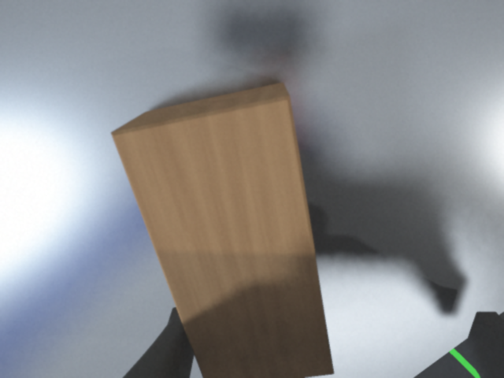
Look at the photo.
[request] aim check on point 326,216, tolerance 0.022 m
(yes/no)
[reply] No.
[request] How far is point 9,36 beyond where the jaws currently end, along the gripper axis? (in m) Leave out the unit.
[reply] 0.011
[request] Which is closer to the manipulator's fingertips, the block at pixel 232,231 or point 156,83?
[reply] block at pixel 232,231
